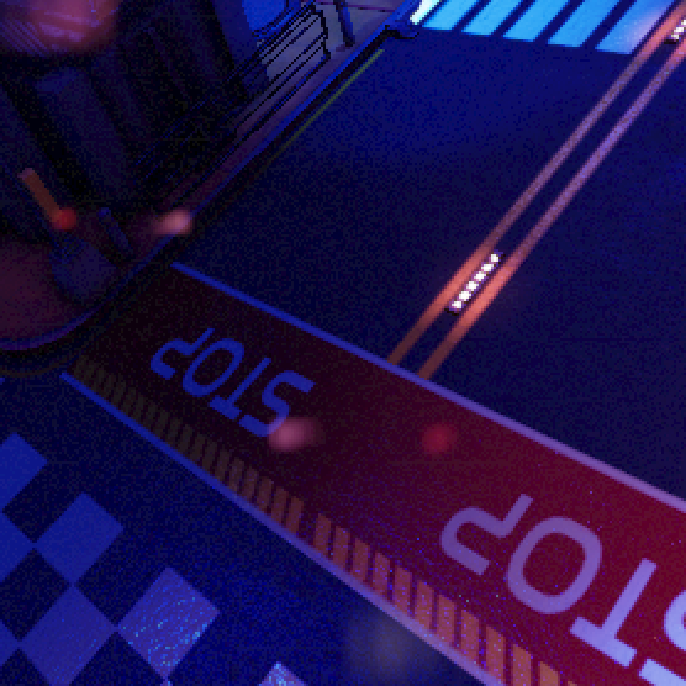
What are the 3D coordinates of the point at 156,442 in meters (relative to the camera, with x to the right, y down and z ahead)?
(-2.61, 1.37, 10.64)

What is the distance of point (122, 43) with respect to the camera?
12.3 meters

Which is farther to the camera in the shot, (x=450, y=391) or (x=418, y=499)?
(x=450, y=391)

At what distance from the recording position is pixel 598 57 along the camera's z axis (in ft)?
44.4

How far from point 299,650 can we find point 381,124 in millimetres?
8904

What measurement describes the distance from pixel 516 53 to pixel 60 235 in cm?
845

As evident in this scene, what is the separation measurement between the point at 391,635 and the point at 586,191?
6.78 meters

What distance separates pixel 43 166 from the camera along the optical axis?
1319 cm

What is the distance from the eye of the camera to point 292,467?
9946 millimetres

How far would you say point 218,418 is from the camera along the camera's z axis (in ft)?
35.0

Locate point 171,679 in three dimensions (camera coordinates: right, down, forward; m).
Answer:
(-1.92, 3.68, 8.60)

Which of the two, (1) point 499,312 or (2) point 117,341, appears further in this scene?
(2) point 117,341

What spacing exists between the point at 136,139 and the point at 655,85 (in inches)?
327

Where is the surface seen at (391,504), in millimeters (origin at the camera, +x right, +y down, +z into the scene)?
(481, 1847, 9359)

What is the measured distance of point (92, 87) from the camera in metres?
12.0

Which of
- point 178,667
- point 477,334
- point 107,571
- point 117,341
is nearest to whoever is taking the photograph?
point 178,667

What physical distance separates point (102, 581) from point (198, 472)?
1.78 metres

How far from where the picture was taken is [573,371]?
9.95m

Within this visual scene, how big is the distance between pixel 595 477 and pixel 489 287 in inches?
120

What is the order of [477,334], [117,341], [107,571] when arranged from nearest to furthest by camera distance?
[107,571], [477,334], [117,341]

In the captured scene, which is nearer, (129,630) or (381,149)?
(129,630)

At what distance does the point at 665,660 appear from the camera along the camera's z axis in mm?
7858

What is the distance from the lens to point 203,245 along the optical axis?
1298 cm
